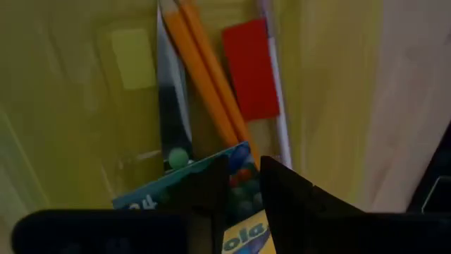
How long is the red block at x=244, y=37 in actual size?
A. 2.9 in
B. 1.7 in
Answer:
B
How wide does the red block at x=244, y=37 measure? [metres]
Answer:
0.019 m
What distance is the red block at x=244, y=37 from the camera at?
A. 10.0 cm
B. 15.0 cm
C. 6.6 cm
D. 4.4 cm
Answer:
A
